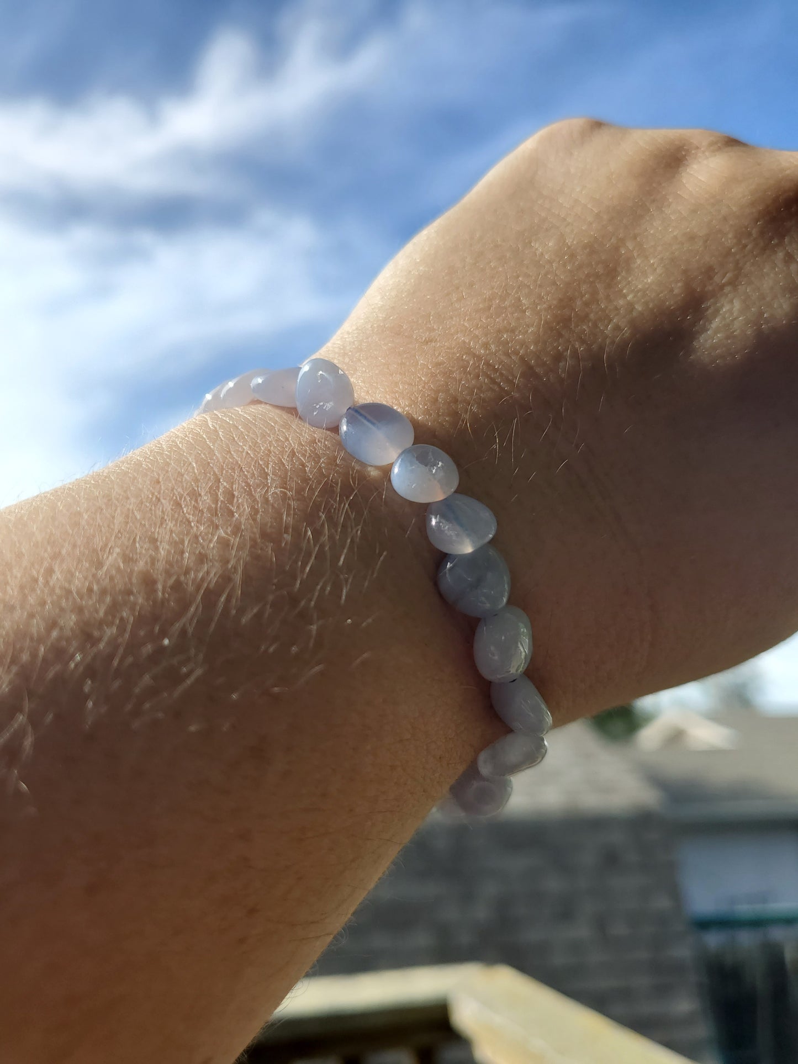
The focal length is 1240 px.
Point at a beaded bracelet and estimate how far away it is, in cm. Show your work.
Location: (454, 572)
Opposite edges: (317, 359), (540, 757)
Size in pixels = √((540 - 317)² + (757 - 359)²) = 456 px
True size ≈ 5.7 cm
Depth = focal length · true size / size in pixels = 1240 · 5.7 / 456 = 15.5 cm
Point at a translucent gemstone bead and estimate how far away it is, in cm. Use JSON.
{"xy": [375, 433], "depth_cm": 15.6}
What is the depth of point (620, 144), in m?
0.203
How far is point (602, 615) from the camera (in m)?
0.161
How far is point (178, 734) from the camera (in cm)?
13.2
